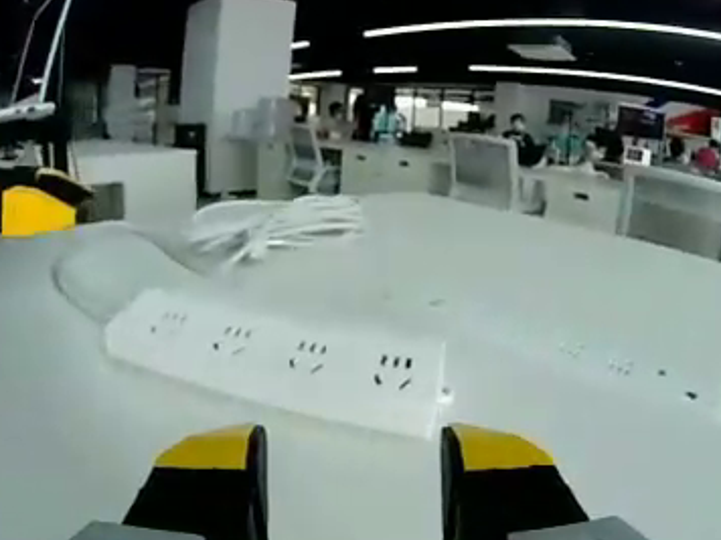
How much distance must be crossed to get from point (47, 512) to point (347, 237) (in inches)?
18.84

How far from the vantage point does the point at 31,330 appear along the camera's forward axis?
258 millimetres

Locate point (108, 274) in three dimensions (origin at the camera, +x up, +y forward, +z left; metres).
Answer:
(-0.008, 0.389, 0.260)

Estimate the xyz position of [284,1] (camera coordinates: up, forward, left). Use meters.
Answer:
(3.289, 4.438, 0.934)

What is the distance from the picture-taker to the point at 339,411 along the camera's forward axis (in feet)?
0.70

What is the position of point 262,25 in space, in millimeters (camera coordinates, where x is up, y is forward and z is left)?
(2895, 4387, 1170)

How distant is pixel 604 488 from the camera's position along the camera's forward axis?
0.17 meters

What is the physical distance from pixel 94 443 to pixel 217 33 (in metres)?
5.04

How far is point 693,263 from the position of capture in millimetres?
586

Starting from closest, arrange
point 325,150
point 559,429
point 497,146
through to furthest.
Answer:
1. point 559,429
2. point 497,146
3. point 325,150

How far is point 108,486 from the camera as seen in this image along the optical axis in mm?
151

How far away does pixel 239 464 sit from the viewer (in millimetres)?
87

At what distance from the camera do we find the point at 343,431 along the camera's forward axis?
8.57 inches

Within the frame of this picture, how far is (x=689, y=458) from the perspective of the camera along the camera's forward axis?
0.610 feet

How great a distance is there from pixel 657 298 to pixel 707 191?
0.95 m

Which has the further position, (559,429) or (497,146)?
(497,146)

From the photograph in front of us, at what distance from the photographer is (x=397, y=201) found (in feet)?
2.92

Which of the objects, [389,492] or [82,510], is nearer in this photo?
[82,510]

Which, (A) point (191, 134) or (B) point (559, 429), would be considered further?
(A) point (191, 134)

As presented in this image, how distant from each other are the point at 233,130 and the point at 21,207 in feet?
15.49

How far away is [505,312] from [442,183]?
2.37 m

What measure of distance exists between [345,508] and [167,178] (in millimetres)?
2222

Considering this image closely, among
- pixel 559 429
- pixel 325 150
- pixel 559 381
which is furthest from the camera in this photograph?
pixel 325 150
